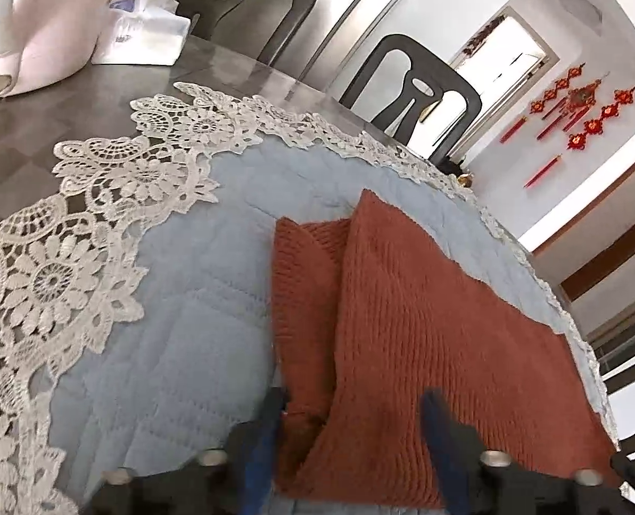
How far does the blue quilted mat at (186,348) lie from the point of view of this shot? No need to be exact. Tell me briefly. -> 12 cm from the camera.
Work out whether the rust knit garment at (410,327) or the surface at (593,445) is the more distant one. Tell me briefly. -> The surface at (593,445) is more distant.
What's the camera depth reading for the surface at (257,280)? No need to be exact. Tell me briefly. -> Approximately 16 cm.
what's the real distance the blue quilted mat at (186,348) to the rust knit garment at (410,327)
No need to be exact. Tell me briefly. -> About 11 cm apart.
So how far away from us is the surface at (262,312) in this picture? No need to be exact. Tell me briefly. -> It's about 15 cm away.
